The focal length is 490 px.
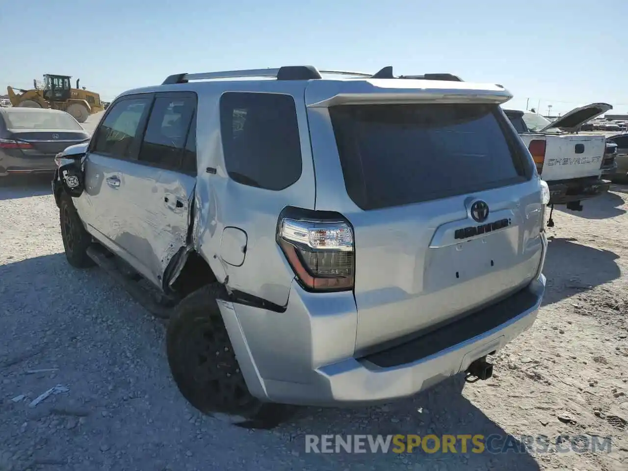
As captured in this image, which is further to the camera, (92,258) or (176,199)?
(92,258)

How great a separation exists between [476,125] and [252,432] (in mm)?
2127

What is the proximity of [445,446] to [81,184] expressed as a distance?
3904 millimetres

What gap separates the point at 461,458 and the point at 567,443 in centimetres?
64

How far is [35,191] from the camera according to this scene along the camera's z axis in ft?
31.9

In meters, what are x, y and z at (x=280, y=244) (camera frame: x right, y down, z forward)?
(-0.15, 0.04, 2.16)

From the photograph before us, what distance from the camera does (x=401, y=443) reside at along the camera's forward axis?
2.71m

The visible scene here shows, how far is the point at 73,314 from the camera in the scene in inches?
163

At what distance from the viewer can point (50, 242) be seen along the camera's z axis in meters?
6.23

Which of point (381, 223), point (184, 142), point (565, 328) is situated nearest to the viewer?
point (381, 223)

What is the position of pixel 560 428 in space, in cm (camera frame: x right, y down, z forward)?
(143, 112, 284)

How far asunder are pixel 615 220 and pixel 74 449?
8.73m

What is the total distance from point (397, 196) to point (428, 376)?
0.83m

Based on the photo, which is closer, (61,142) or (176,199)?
(176,199)

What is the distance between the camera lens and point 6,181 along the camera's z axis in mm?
10461

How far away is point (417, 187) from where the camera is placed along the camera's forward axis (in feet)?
7.59

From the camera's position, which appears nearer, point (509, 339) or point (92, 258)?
point (509, 339)

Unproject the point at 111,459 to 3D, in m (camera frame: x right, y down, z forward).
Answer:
(-1.04, 1.15, 2.52)

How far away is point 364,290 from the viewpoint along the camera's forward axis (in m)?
2.11

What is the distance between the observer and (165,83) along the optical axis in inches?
140

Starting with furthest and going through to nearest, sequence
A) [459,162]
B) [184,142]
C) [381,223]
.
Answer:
[184,142], [459,162], [381,223]

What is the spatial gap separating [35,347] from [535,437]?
134 inches

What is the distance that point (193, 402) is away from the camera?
2.87m
